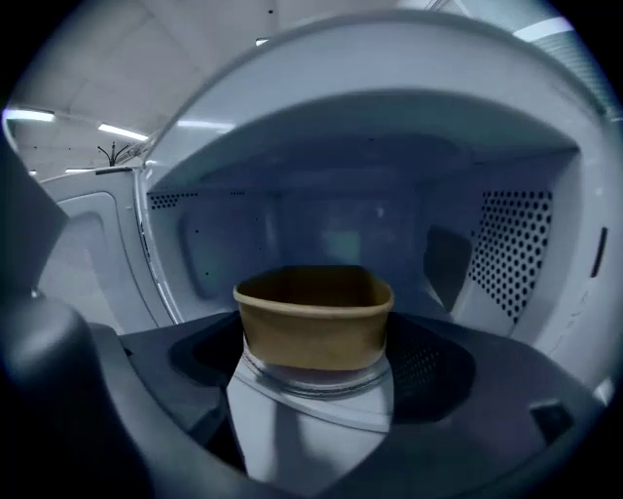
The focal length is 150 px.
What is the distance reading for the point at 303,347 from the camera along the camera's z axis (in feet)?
0.29

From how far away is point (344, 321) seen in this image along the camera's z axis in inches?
3.21

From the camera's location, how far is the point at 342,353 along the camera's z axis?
0.281ft

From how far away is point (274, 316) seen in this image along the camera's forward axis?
3.45 inches

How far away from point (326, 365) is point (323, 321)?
1.61 inches

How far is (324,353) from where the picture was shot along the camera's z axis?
0.284ft

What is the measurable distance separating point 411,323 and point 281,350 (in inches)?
3.57

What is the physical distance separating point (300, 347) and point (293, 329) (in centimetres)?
1.5

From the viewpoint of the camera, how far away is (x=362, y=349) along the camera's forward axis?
3.40 inches

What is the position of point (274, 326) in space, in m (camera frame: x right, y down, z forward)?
(-0.026, 0.052, 0.089)

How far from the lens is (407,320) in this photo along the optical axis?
8.4cm

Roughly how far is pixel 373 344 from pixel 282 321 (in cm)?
6.6

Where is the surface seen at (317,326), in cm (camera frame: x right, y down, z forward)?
(0.3, 4.9, 8.4)

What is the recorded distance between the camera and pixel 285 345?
9.1cm

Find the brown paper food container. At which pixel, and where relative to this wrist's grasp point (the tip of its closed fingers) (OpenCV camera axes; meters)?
(314, 317), offset (0.008, -0.012, -0.024)

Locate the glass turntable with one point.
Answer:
[316, 390]
